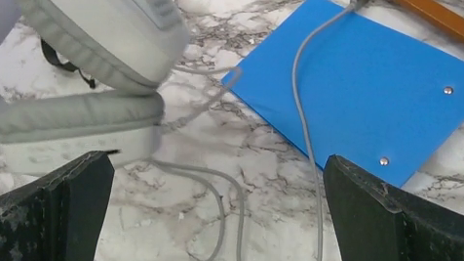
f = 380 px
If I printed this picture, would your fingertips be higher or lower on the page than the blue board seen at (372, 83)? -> lower
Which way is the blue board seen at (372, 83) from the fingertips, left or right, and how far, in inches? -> right: 6 inches
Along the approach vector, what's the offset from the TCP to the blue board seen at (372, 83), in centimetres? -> ~18 centimetres
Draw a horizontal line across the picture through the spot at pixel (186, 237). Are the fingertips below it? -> no
